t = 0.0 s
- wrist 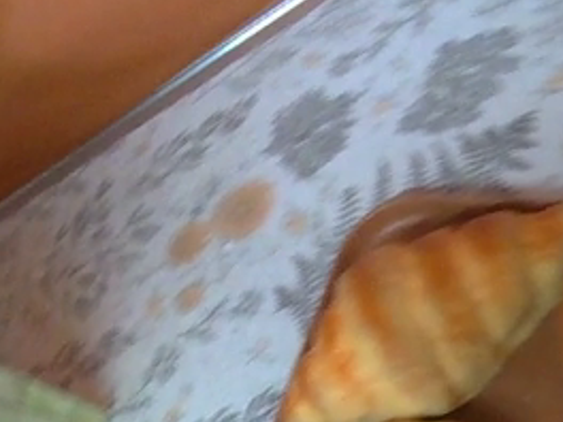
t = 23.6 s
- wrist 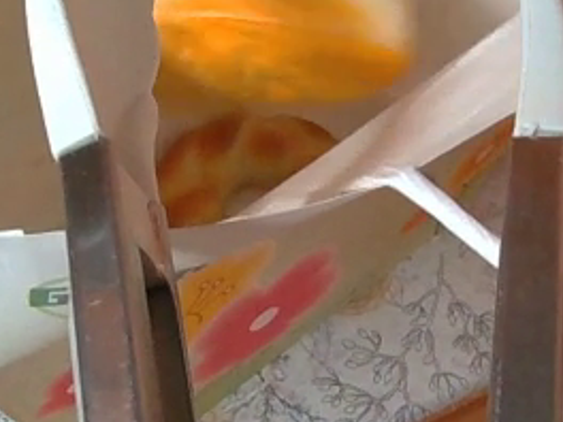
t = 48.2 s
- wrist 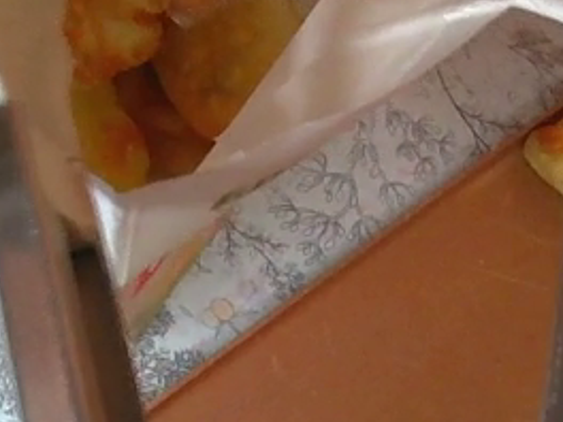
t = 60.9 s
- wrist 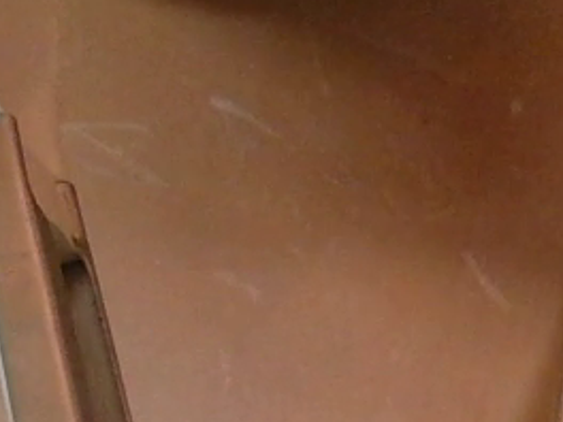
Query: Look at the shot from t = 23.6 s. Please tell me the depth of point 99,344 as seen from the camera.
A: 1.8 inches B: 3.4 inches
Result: B
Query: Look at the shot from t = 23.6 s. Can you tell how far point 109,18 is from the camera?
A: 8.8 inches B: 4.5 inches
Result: B
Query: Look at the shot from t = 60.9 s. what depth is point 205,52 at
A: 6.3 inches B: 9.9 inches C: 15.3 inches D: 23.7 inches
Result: A
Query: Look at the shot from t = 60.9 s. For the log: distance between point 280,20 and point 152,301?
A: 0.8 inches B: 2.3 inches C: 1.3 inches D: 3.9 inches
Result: B
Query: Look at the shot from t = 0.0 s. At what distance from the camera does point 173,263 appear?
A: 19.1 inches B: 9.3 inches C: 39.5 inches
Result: A
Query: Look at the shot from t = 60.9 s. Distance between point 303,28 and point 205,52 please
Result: 0.7 inches.
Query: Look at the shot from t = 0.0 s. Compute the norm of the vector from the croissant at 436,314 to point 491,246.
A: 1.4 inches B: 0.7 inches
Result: A
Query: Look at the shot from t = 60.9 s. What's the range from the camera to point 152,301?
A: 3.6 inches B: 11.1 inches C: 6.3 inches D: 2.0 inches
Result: C
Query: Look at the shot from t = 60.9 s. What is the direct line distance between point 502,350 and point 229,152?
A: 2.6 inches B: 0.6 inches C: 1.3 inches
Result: A
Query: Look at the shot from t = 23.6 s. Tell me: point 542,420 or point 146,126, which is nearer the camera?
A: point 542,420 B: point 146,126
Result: A
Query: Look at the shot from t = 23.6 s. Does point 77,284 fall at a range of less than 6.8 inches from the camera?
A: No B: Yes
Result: B
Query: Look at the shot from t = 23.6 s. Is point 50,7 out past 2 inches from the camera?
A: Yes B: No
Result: A
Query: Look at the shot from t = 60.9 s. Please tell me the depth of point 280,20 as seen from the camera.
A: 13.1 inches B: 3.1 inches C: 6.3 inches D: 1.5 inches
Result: C
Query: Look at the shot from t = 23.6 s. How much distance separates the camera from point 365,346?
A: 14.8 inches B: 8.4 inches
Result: A
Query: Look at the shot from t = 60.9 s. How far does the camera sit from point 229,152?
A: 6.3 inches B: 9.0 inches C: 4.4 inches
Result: A
